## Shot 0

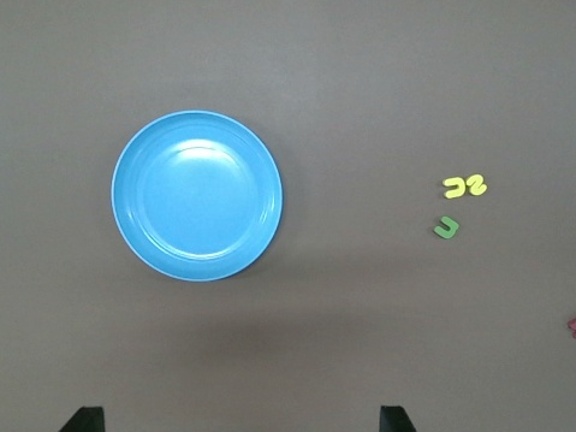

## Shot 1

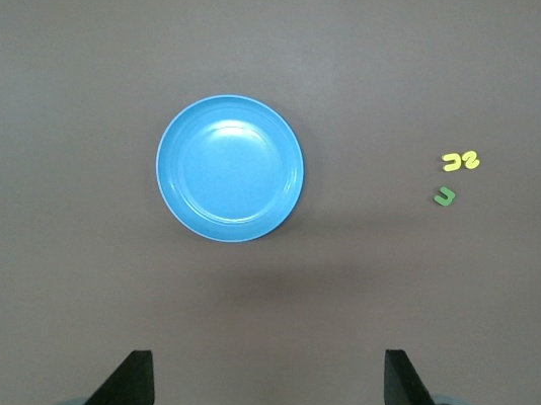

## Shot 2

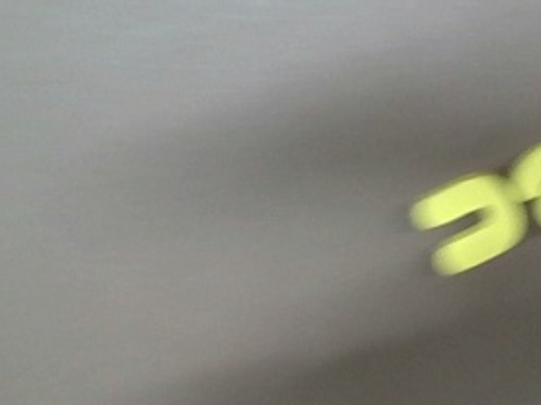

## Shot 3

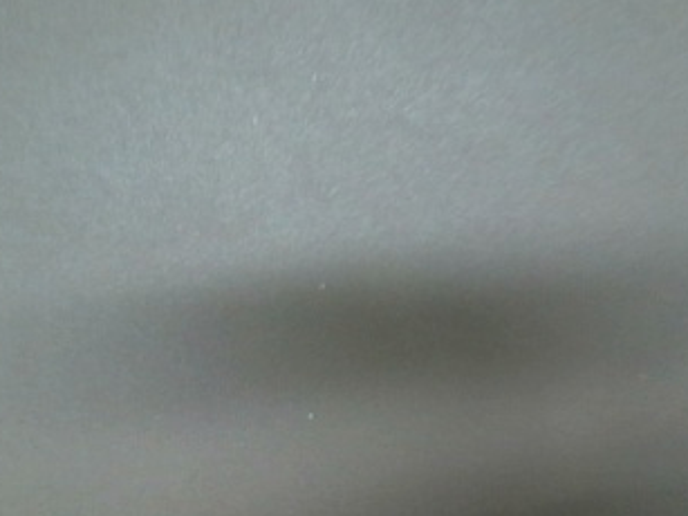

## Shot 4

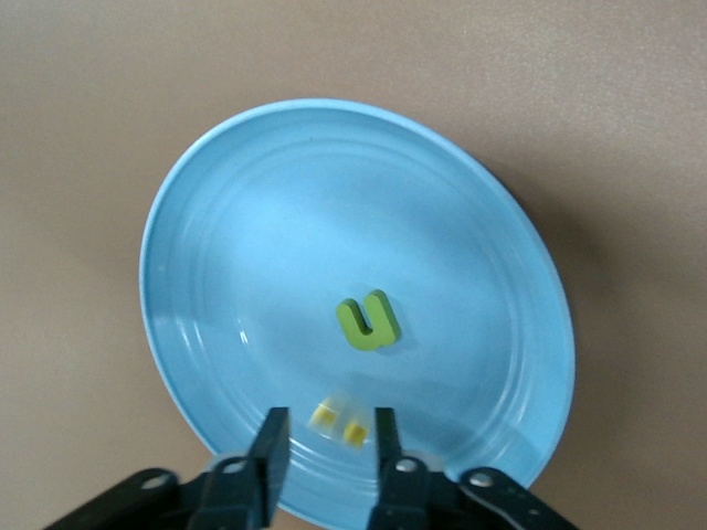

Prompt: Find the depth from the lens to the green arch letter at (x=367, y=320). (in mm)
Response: About 188 mm

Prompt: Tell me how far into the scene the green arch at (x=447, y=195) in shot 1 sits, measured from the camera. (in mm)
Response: About 538 mm

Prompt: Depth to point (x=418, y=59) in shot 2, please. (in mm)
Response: About 202 mm

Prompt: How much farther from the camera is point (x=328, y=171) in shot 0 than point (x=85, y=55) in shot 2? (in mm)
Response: 349 mm

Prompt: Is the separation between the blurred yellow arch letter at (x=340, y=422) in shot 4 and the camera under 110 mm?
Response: No

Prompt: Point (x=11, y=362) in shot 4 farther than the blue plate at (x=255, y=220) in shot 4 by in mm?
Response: About 127 mm

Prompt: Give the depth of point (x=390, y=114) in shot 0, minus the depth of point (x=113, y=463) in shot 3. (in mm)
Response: 352 mm

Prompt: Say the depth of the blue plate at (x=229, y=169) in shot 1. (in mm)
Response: About 549 mm

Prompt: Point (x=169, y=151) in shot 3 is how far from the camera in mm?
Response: About 203 mm

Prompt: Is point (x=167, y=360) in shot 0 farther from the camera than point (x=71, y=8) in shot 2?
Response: Yes

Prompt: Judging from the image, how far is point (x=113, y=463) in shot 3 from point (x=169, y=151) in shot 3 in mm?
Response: About 75 mm

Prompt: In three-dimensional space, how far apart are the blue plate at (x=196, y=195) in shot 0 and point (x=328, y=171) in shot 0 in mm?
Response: About 160 mm

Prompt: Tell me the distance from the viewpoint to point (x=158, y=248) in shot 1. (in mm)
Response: About 580 mm

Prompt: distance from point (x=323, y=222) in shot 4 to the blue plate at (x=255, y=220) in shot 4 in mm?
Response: About 33 mm

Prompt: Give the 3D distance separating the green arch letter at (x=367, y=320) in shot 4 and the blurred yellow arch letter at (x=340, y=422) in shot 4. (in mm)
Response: About 58 mm

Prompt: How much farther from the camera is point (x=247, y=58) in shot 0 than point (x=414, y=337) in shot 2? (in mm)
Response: 326 mm

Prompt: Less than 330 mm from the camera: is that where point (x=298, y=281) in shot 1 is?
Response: No

